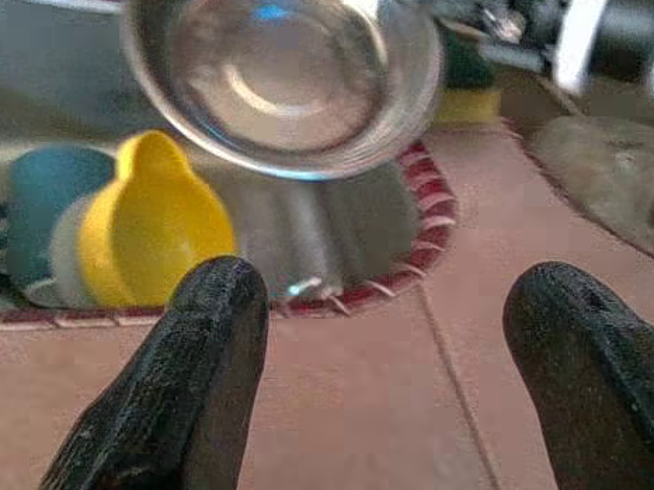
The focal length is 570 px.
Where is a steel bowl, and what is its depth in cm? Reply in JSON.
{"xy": [264, 47], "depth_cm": 28.2}
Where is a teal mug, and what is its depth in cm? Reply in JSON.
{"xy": [49, 177], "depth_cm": 37.7}
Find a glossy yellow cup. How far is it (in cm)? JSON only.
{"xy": [157, 222], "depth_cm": 36.4}
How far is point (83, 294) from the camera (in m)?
0.335
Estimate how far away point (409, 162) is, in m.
0.318
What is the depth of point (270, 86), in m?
0.278
